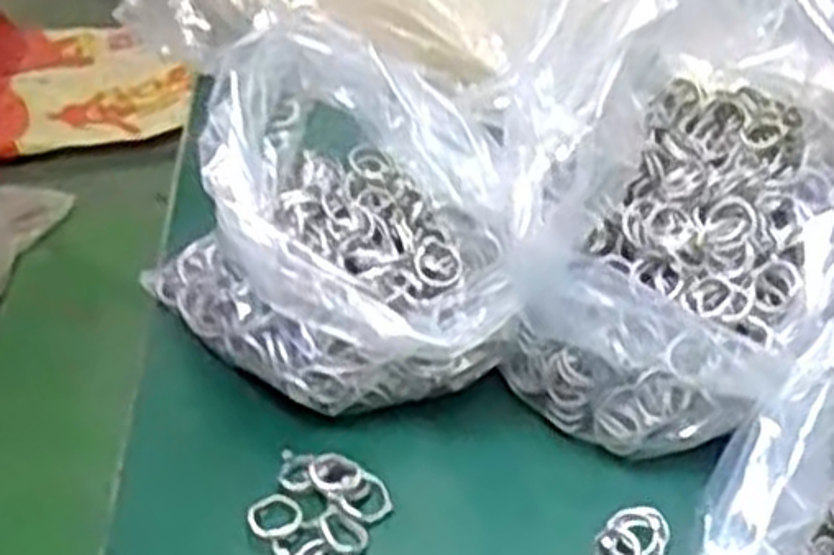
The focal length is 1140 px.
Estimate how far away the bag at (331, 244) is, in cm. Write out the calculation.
Opposite edges: (331, 31), (331, 417)
Actual size ≈ 16.1 cm
Size in pixels = 417 - 31 = 386 px
Depth = focal length * actual size / size in pixels = 1140 * 16.1 / 386 = 47.5 cm
